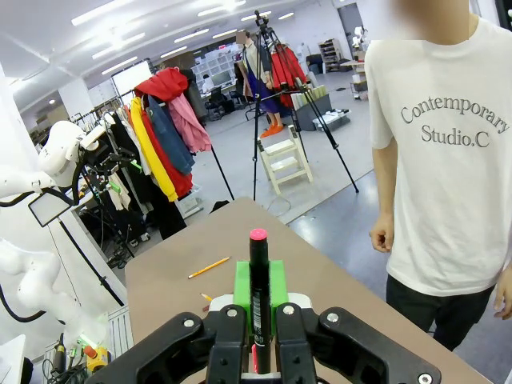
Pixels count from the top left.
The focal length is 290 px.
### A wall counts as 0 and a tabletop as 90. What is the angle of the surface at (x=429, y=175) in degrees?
about 3°

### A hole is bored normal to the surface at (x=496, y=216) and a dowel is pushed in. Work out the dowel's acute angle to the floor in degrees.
about 0°

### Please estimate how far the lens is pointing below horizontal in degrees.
about 27°

